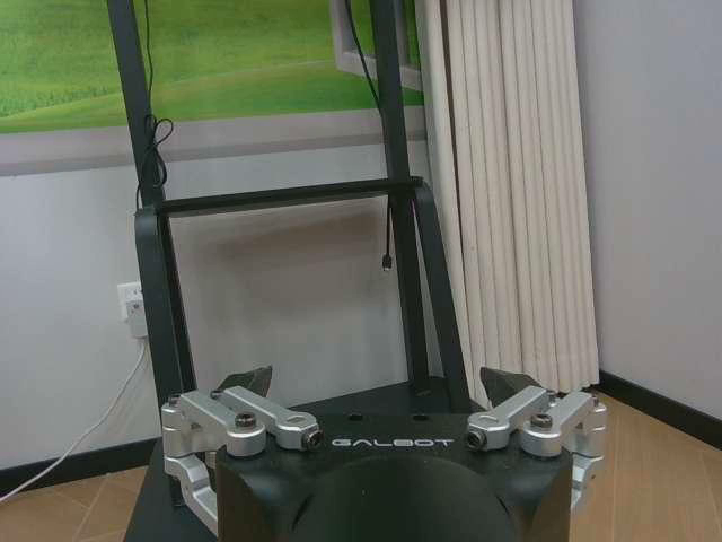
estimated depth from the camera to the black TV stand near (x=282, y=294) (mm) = 1074
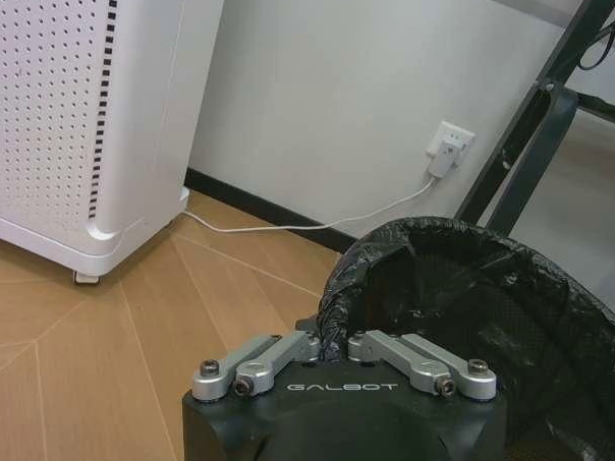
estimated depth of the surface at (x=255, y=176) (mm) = 1105
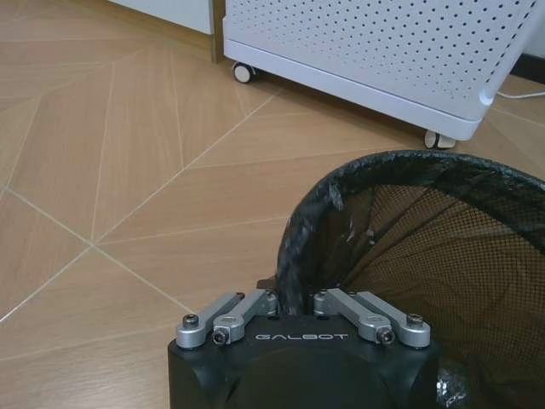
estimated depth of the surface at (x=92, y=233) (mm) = 503
